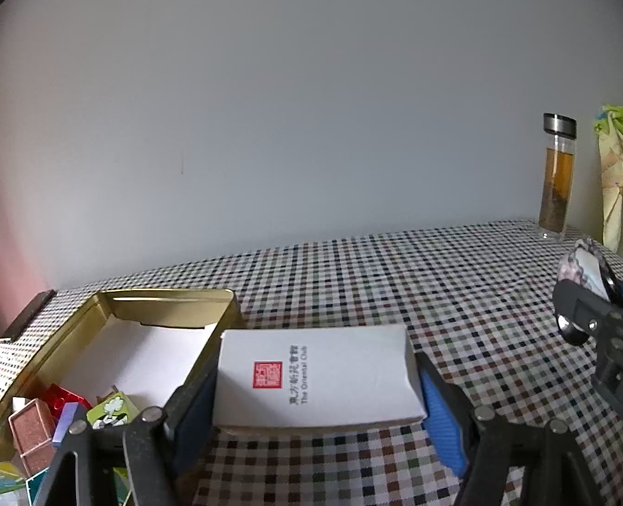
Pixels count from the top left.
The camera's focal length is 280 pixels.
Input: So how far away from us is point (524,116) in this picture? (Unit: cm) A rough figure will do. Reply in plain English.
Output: Seen from the camera, point (524,116) lies at a depth of 35 centimetres.
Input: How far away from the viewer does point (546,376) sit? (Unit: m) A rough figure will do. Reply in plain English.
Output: Looking through the camera, point (546,376) is about 0.14 metres away.
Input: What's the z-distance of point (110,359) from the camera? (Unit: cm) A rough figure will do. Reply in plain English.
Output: The camera is separated from point (110,359) by 21 centimetres.
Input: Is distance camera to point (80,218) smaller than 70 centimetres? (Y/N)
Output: Y
